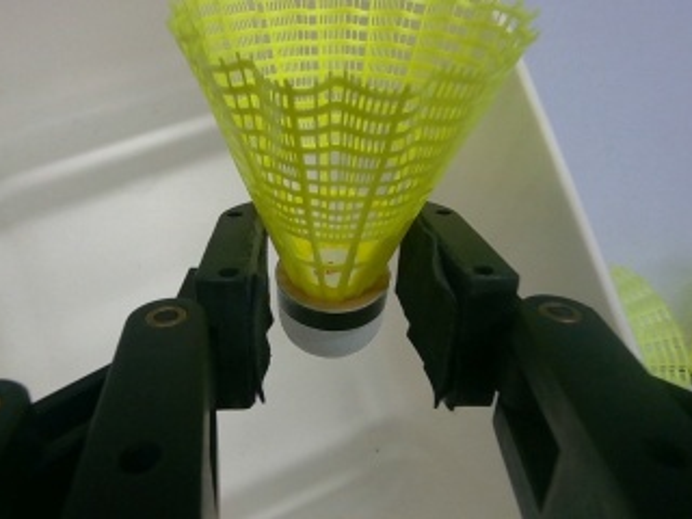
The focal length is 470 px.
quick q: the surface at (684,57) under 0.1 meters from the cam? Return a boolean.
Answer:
False
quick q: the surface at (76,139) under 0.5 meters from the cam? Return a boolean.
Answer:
True
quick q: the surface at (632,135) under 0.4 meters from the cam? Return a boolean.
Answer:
True
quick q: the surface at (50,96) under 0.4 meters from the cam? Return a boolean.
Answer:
True
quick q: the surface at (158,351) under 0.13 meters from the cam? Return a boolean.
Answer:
True
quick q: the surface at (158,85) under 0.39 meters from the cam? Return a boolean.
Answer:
True
